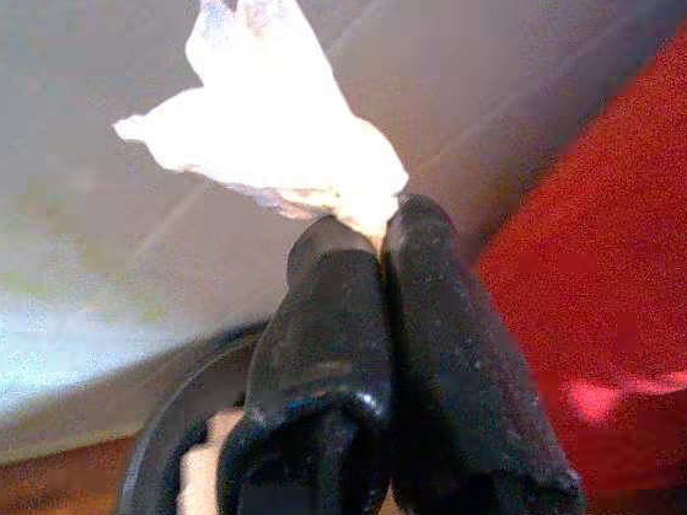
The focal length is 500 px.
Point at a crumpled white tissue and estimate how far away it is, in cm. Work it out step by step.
Location: (270, 127)
Edge pixels: (245, 193), (311, 27)
Span in pixels = √((311 - 245)² + (193 - 27)²) = 179 px
True span ≈ 3.4 cm
Depth = focal length × true span / span in pixels = 500 × 3.4 / 179 = 9.5 cm
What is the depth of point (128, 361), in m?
0.414
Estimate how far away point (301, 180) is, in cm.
8.6
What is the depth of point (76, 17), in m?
0.145
